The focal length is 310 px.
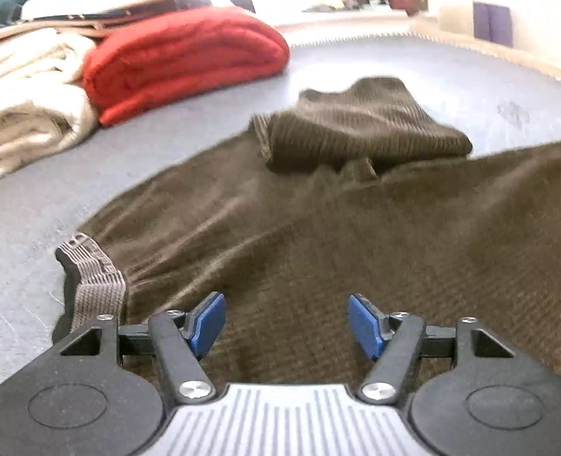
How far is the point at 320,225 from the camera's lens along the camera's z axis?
0.896 feet

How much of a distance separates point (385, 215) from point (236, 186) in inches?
6.95

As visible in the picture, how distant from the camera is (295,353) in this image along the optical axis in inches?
7.55

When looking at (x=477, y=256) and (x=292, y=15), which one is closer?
(x=477, y=256)

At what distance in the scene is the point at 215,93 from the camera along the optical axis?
79.0 centimetres

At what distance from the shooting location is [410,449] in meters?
0.04

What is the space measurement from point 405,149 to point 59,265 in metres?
0.43

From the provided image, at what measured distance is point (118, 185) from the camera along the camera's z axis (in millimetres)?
445

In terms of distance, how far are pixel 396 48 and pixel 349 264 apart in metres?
1.15

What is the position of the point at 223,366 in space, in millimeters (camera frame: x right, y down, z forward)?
(-38, 91, 188)

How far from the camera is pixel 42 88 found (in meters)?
0.61

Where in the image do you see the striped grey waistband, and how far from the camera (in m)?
(97, 282), 0.220 m

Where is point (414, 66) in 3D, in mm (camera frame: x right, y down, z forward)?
(388, -473, 762)

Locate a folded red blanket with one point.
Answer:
[180, 56]

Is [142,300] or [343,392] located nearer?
[343,392]

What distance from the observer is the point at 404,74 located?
0.69m

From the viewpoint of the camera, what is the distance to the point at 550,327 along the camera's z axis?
154 millimetres

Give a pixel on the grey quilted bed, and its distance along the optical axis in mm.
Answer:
(444, 77), 653 mm

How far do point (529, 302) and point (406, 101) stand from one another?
40.1cm

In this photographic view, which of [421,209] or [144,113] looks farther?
[144,113]
